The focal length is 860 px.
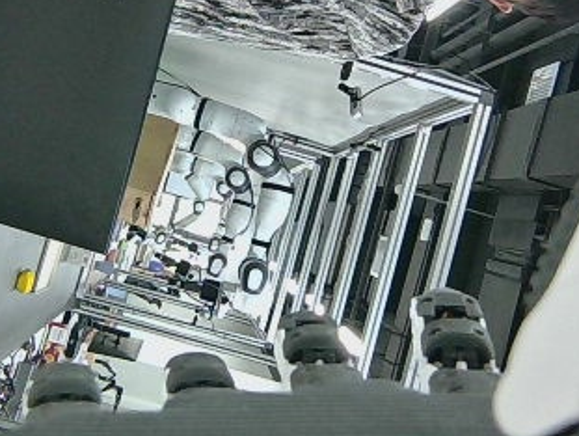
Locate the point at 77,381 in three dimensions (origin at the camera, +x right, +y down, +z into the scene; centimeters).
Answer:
(-4.1, 3.1, 16.8)

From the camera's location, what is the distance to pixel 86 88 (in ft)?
2.31

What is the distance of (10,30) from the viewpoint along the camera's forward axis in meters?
0.70

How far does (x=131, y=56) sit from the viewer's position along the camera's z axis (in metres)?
0.70

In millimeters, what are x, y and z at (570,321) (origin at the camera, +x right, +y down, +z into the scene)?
(32, 12, 100)

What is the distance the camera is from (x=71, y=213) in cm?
71.9

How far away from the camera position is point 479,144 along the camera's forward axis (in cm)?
229.5

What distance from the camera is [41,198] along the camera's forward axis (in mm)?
719

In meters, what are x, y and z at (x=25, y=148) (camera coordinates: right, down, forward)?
(-0.222, -0.058, 0.713)

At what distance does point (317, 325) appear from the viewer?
210 mm

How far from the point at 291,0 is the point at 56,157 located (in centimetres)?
79.8

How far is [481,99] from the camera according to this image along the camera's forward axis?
226.6cm

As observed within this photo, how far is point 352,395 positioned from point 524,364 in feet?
0.09

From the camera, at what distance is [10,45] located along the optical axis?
2.297ft
